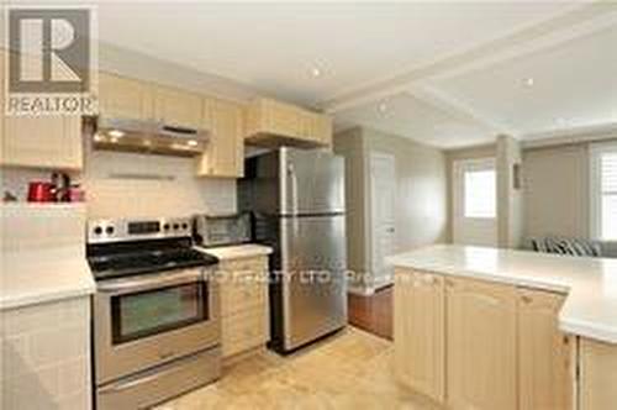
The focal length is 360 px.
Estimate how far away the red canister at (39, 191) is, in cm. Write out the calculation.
Edges: (27, 194), (54, 194)
Real span ≈ 17.0 cm
Span in the image = 54 − 27 = 27 px
Depth = focal length × real span / span in the image = 360 × 17.0 / 27 = 226.7 cm
